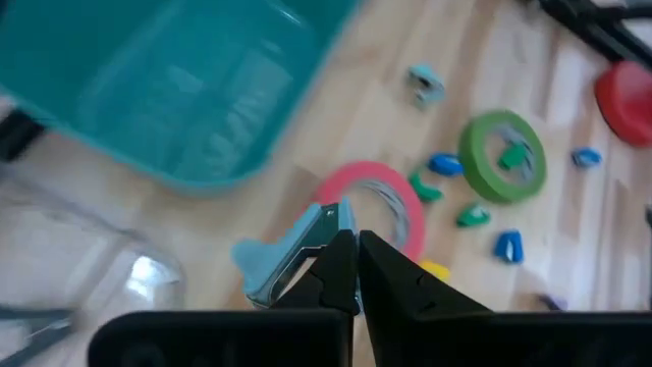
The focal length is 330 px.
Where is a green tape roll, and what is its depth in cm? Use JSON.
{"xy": [499, 190], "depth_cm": 38.6}
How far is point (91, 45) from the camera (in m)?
0.265
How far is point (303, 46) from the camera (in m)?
0.369
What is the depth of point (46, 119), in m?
0.169
